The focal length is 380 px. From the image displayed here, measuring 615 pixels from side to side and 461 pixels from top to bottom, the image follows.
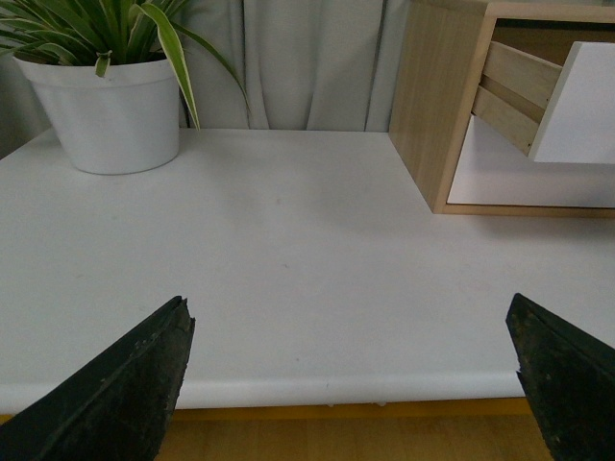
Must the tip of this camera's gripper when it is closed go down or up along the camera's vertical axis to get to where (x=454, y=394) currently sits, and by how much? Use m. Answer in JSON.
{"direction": "down", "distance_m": 0.089}

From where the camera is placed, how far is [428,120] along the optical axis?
1.532ft

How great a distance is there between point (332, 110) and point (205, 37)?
22.4cm

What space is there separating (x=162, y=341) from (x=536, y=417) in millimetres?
87

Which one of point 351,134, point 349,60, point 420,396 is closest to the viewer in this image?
point 420,396

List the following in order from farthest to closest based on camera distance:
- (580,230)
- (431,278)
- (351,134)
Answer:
(351,134) → (580,230) → (431,278)

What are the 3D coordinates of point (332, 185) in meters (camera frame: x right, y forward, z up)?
(0.032, 0.502, 0.065)

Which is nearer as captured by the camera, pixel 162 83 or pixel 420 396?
pixel 420 396

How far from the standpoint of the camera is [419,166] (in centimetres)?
49.6

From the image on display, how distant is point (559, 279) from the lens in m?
0.353

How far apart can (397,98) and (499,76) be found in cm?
27.7

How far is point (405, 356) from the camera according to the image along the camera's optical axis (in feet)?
0.887

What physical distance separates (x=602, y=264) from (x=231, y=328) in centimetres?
36.1

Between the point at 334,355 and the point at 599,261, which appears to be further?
the point at 599,261

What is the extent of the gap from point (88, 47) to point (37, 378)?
1.133 ft

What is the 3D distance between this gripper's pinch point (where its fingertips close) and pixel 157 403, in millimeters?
50

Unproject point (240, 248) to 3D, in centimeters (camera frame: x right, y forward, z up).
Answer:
(-6.5, 37.5, -1.2)

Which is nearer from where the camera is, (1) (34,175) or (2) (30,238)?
(2) (30,238)

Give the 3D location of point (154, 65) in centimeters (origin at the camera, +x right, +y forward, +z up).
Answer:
(-17.6, 43.9, 19.6)

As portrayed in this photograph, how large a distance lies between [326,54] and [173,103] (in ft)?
0.792

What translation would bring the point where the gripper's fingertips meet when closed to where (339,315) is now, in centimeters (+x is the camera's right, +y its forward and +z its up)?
(1.5, 20.1, -4.4)

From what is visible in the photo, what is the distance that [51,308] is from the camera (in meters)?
0.296

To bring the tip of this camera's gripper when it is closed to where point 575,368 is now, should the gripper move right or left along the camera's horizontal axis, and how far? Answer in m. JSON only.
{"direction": "right", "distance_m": 0.043}

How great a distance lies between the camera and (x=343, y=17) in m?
0.549

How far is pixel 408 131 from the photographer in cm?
54.5

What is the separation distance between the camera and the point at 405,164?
560mm

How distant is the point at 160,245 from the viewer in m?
0.375
